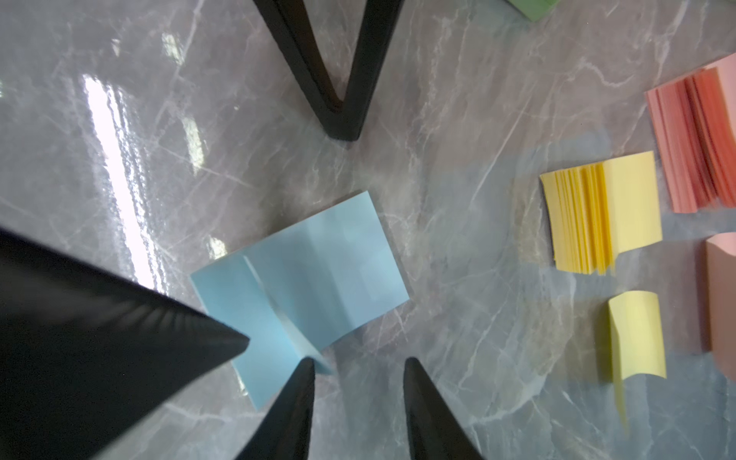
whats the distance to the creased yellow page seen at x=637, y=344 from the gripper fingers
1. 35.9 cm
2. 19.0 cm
2
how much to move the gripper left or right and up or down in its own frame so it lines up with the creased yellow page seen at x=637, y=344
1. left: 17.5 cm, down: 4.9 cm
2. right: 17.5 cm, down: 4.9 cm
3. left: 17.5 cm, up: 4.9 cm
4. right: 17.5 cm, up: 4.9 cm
2
